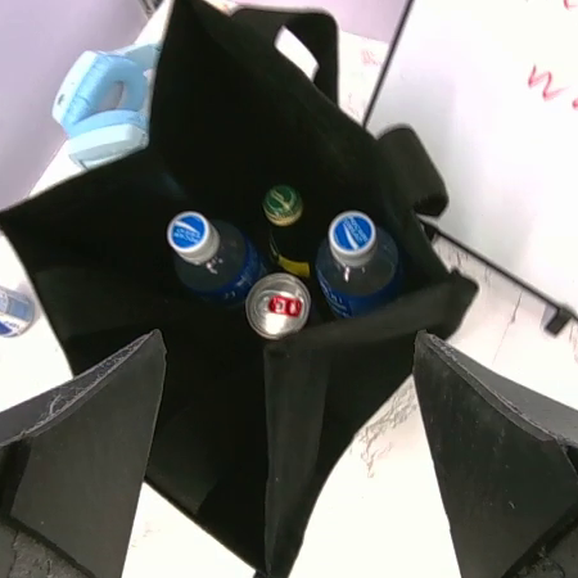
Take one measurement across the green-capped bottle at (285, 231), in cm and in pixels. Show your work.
True size ≈ 2.9 cm
Endpoints: (270, 234), (305, 229)
Size in pixels = √((305 - 270)² + (234 - 229)²) = 35 px
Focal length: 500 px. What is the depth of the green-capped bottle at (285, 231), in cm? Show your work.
Distance from the camera = focal length × true size / size in pixels = 500 × 2.9 / 35 = 41.4 cm
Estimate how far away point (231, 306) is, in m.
0.40
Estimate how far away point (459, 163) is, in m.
0.46
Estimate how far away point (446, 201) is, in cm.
23.9
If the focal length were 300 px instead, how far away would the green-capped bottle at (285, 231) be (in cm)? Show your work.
Distance from the camera = focal length × true size / size in pixels = 300 × 2.9 / 35 = 24.9 cm
